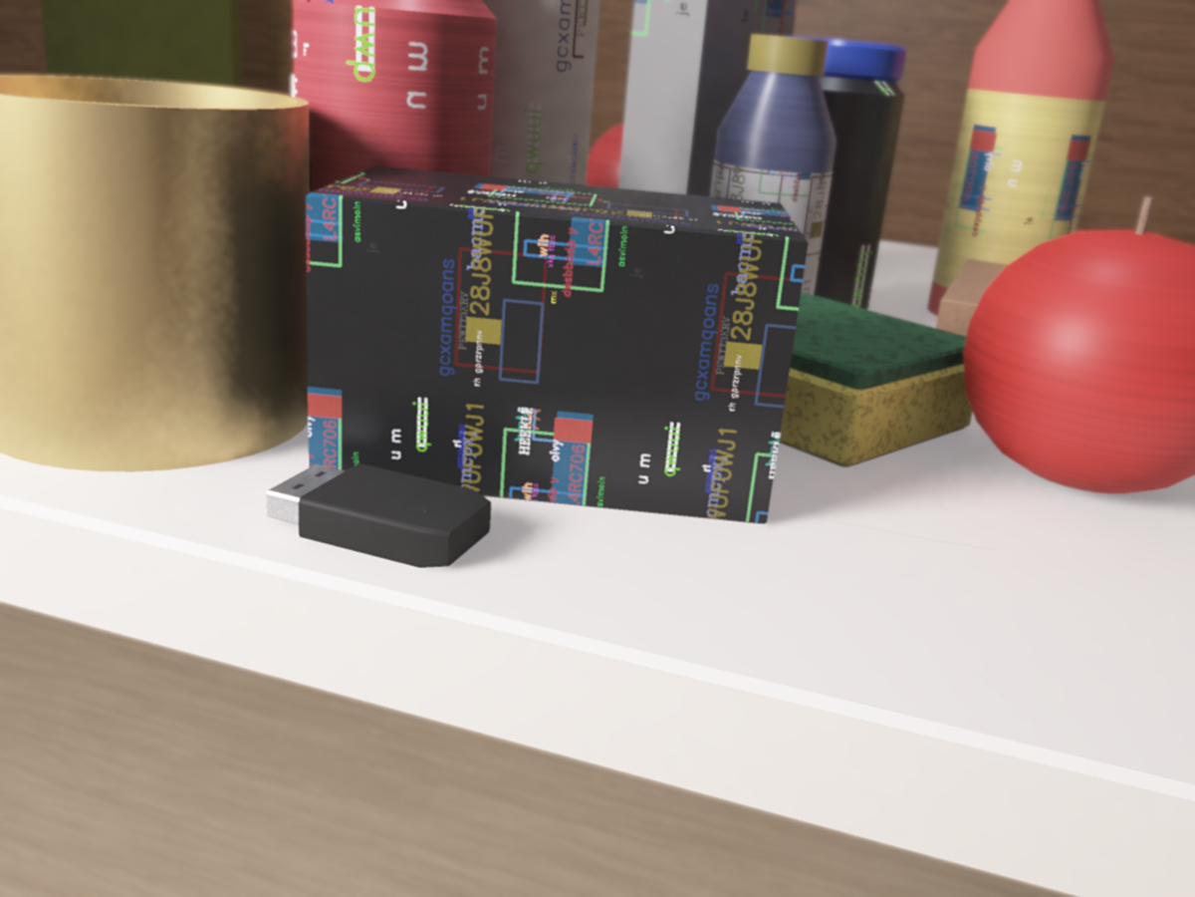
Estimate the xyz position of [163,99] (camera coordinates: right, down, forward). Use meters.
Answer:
(-0.132, -0.106, 0.337)

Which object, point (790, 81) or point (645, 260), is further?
point (790, 81)

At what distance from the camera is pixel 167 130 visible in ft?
0.858

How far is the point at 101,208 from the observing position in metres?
0.262

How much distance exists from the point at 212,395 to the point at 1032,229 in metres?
0.382

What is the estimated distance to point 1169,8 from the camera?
3094 millimetres

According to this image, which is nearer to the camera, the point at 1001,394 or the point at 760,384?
the point at 760,384

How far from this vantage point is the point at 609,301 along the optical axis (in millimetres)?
270

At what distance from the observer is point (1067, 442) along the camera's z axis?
0.304 meters

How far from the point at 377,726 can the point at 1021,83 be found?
4.786 feet

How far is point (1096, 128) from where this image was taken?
0.504 m

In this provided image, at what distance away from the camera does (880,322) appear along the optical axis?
0.382 meters

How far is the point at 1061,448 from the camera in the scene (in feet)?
1.005

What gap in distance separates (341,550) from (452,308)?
65 mm

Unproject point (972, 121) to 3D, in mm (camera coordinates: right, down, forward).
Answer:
(174, -152, 515)

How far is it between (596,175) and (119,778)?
1299 mm

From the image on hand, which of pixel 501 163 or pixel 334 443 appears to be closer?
pixel 334 443
